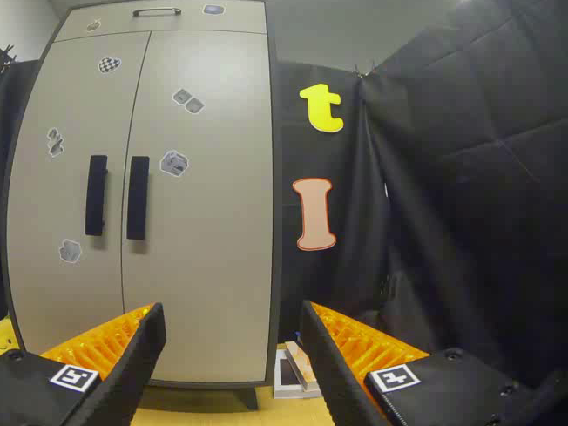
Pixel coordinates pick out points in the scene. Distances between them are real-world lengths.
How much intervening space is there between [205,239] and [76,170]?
26.6 cm

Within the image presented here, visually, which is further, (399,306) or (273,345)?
(399,306)

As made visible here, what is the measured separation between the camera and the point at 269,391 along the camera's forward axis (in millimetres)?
637

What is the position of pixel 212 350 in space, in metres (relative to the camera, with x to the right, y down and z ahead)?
(-0.115, 0.281, 0.434)

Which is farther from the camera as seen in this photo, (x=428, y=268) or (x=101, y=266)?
(x=428, y=268)

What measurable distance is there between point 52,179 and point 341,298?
1119 millimetres

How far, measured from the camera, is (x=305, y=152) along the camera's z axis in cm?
116.1

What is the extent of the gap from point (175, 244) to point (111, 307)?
7.15 inches

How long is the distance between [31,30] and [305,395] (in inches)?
134.03

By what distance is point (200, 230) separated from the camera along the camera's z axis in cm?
43.3

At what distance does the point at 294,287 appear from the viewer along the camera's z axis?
109.7cm

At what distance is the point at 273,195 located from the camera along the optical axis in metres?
0.463

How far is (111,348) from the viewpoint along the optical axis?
8.7cm

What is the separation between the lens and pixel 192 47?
0.445 metres

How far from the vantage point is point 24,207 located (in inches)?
13.60

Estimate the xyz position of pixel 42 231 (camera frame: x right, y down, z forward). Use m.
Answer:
(-0.417, 0.049, 0.357)

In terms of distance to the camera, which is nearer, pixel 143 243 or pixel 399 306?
pixel 143 243
